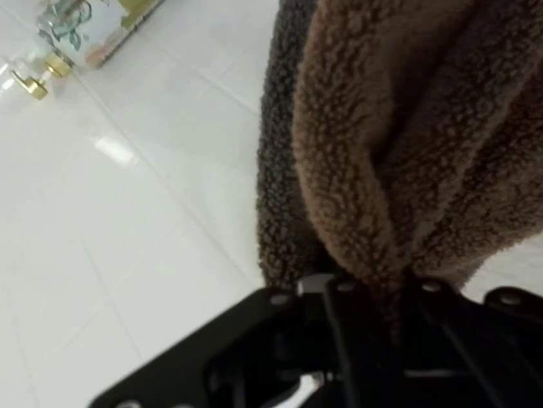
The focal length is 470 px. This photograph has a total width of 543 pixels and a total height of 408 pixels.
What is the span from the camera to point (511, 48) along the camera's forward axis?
0.403ft

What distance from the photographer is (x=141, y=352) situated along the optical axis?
0.40 meters

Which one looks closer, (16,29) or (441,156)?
(441,156)

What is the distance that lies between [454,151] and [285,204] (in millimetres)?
51

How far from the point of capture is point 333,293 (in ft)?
0.40

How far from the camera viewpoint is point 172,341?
39.0 cm

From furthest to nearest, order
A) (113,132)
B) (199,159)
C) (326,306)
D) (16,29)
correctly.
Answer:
1. (16,29)
2. (113,132)
3. (199,159)
4. (326,306)

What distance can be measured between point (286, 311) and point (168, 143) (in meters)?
0.44

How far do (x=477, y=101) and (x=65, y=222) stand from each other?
524mm

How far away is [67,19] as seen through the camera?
662 mm

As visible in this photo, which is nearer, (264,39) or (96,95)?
(264,39)

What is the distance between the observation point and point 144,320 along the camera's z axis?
0.42 metres

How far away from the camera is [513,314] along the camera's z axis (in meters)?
0.11

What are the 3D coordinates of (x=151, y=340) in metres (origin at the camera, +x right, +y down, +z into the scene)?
(-0.102, 0.116, 0.402)

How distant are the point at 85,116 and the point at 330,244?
604 mm

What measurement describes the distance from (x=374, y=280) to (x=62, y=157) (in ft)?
1.95

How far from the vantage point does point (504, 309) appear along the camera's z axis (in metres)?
0.12

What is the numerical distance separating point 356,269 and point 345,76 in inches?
2.10

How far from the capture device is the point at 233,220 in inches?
16.66

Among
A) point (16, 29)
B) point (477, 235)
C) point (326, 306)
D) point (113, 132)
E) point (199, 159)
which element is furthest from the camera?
point (16, 29)

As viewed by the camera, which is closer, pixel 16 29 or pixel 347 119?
pixel 347 119

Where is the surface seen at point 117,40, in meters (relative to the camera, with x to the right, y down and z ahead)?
(-0.214, -0.227, 0.665)

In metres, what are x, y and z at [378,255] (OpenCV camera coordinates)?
(0.031, 0.015, 0.135)
